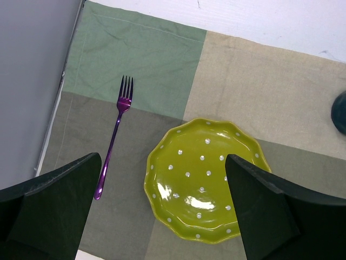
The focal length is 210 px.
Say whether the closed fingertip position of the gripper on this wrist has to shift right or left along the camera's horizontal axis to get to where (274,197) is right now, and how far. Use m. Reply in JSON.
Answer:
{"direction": "right", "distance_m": 0.045}

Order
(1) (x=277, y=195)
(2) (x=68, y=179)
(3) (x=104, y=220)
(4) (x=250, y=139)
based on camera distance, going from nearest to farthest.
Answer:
1. (1) (x=277, y=195)
2. (2) (x=68, y=179)
3. (4) (x=250, y=139)
4. (3) (x=104, y=220)

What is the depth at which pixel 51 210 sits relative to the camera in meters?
0.089

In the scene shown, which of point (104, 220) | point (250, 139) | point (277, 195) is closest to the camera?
point (277, 195)

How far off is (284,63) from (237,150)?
16.3 centimetres

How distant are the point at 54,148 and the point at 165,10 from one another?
304 mm

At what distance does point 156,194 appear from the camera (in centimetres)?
33.9

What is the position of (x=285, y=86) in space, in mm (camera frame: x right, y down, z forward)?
(185, -75, 339)

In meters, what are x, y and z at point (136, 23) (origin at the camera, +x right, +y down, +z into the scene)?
(-0.059, -0.188, 0.357)

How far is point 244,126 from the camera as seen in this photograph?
34.2 centimetres

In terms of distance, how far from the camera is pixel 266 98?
341 mm

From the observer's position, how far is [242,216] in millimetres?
115

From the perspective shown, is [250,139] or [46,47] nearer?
[250,139]

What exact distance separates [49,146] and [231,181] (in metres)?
0.334

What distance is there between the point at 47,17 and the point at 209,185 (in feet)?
1.270

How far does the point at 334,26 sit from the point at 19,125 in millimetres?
546

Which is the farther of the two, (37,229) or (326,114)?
(326,114)

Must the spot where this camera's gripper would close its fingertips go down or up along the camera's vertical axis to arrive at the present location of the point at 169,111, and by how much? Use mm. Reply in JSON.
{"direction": "up", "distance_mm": 53}

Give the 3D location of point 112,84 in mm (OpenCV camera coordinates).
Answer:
(-98, -83, 357)

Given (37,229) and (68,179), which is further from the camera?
(68,179)

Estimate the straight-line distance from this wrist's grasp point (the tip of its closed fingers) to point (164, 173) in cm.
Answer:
19.8

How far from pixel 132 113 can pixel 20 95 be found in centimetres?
18.2

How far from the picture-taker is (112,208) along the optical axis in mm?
350

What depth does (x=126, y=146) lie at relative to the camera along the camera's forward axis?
35.3 centimetres

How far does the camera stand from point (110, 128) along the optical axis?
1.166ft

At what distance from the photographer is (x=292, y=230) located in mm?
68

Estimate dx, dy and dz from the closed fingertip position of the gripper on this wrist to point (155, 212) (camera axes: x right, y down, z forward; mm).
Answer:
(-19, 107, 180)
